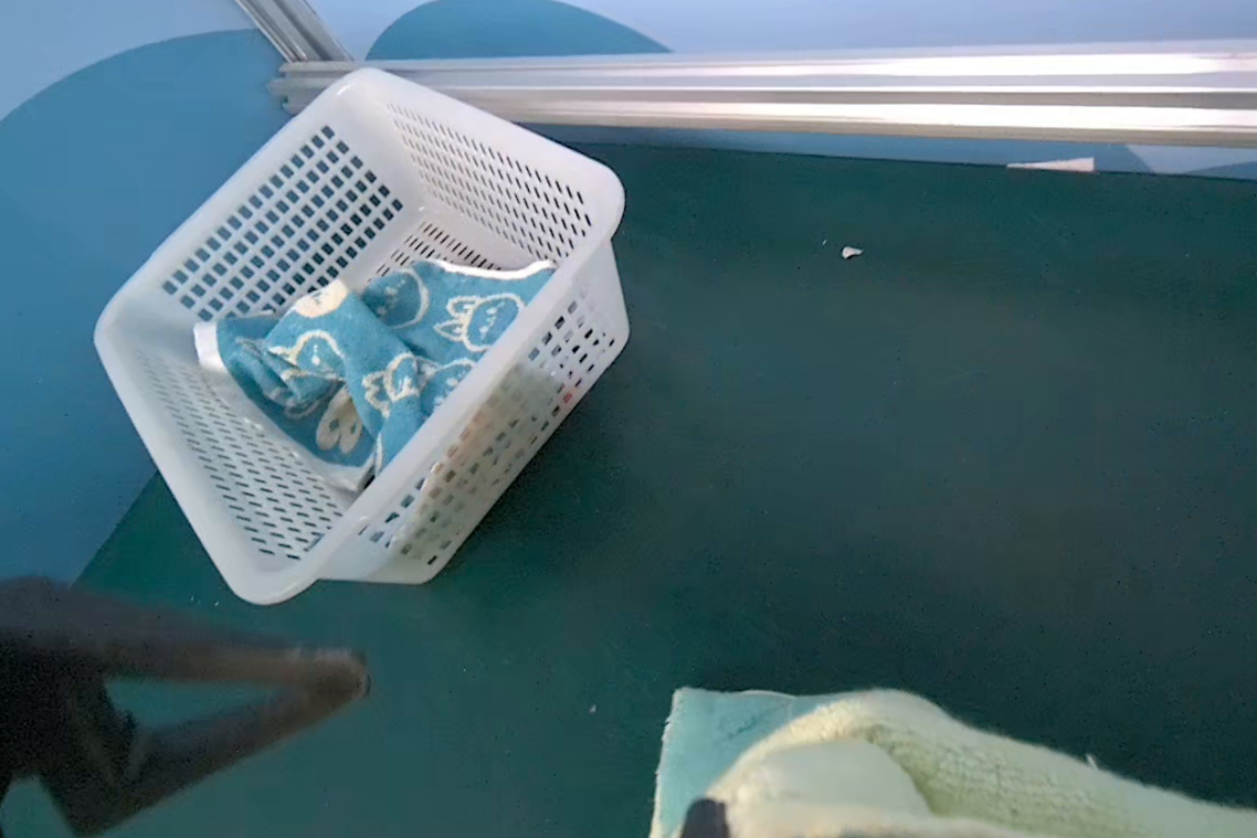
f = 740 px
Give the horizontal direction the cloth near (340, 371) has to move in to be centred in the image.
right
In the robot's view, is the white basket near (391, 178) wider than 36 cm?
no
To reach the white basket near (391, 178) in this image, which way should the cloth near (340, 371) go vertically?
up
Toward which side of the image, left or right, must the white basket near (391, 178) move to be horizontally centred?
right
